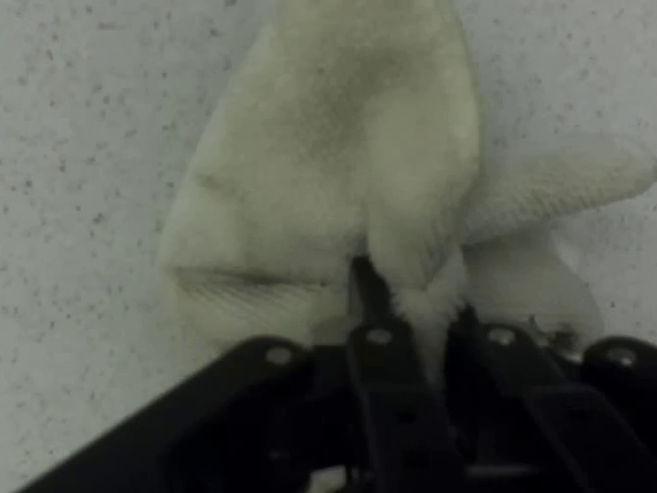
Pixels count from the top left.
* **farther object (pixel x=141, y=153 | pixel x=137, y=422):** pixel x=141, y=153
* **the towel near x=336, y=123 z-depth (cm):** 16
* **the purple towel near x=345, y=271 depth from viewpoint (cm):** Not in frame.
